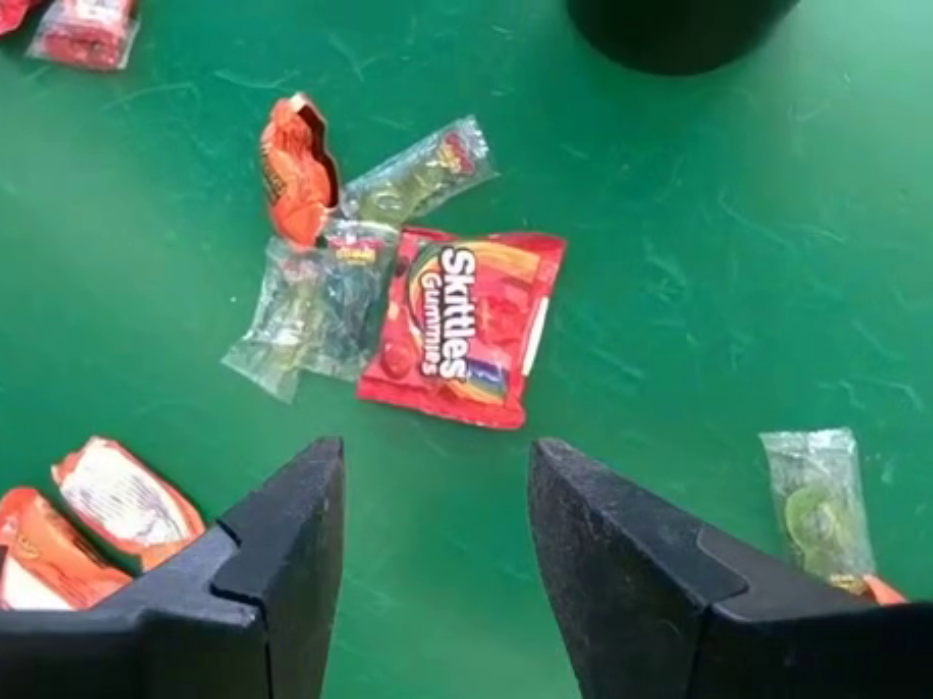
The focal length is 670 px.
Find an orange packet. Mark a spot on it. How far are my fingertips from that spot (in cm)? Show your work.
Where the fingertips would meet: at (455, 474), depth ≈ 10.9 cm
Orange packet: at (129, 506), depth ≈ 30.5 cm
Ahead = object depth − fingertip depth = 30.5 − 10.9 = 19.6 cm
Right of the fingertips ≈ -13.1 cm
Down from the fingertips ≈ 4.8 cm
Straight-line distance = √(ahead² + right² + down²) = √(19.6² + (-13.1)² + 4.8²) = 24.1 cm
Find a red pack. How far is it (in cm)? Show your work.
Location: (471, 284)
Edges: (438, 416), (479, 240)
Apparent size = √((479 − 438)² + (416 − 240)²) = 181 px
Real size ≈ 8.3 cm
Distance = focal length × real size ÷ apparent size = 670 × 8.3 ÷ 181 = 30.7 cm
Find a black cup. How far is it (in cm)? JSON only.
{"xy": [667, 37], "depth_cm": 29.9}
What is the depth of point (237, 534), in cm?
7.2
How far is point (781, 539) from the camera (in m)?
0.272
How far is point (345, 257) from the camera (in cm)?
31.4
